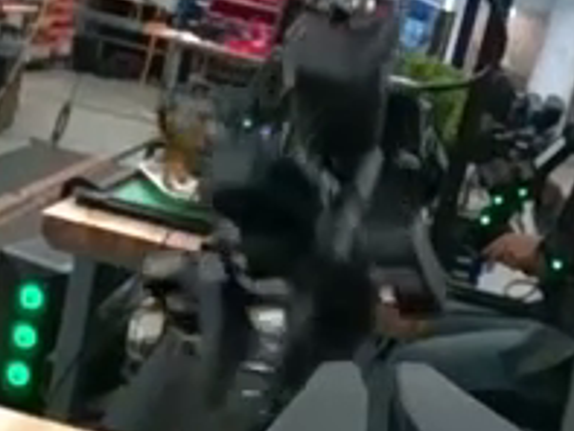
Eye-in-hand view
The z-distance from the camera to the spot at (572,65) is 555 centimetres.
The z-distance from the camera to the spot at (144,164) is 245 centimetres.
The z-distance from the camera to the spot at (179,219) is 200 centimetres.
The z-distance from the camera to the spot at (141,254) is 186 centimetres.
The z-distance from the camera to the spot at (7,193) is 499 centimetres.
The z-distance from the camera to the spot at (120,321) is 259 centimetres.
